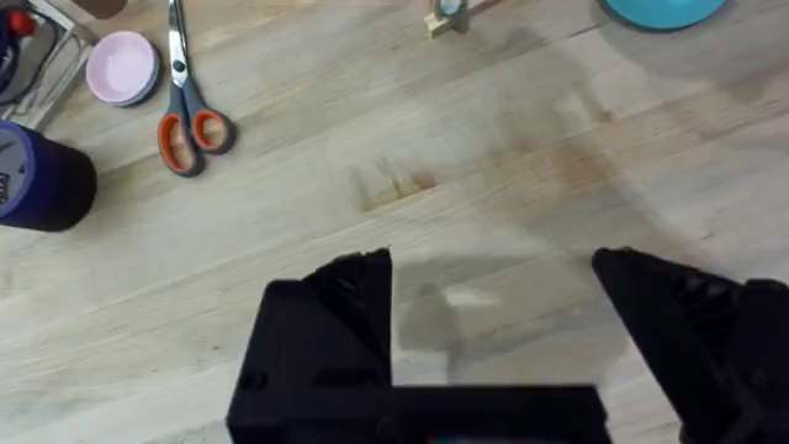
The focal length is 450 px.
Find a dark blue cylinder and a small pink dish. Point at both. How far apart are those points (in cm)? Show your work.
Dark blue cylinder: at (37, 179), depth: about 40.8 cm
Small pink dish: at (125, 67), depth: about 47.8 cm
Gap in the image plane: about 13.2 cm
Depth gap = 47.8 - 40.8 = 7.0 cm
Total distance = sqrt(gap in the image plane^2 + depth gap^2) = sqrt(13.2^2 + 7.0^2) = 14.9 cm
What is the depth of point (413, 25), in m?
0.442
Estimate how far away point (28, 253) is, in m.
0.478
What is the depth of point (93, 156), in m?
0.482
